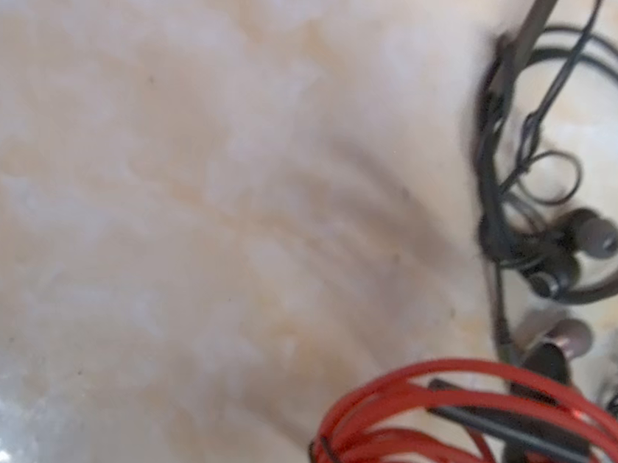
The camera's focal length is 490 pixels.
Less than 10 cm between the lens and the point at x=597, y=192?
No.
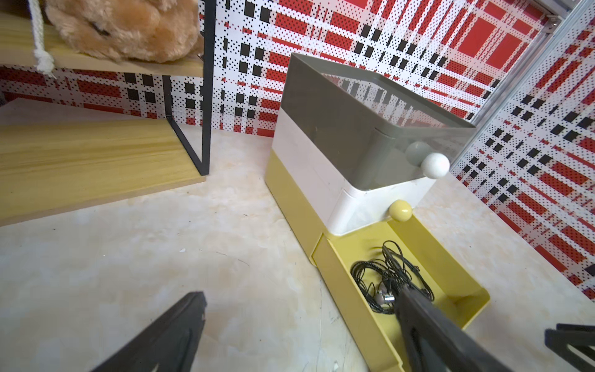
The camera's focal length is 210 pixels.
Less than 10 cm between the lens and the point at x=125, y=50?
No.
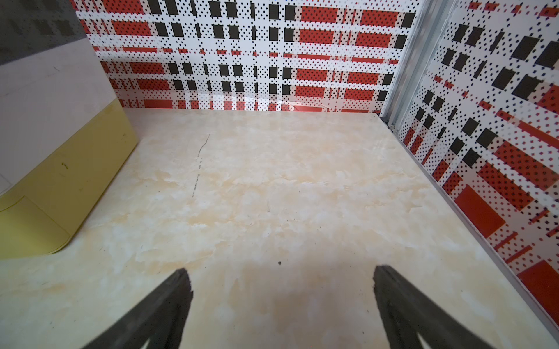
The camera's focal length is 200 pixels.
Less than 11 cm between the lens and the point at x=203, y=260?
No.
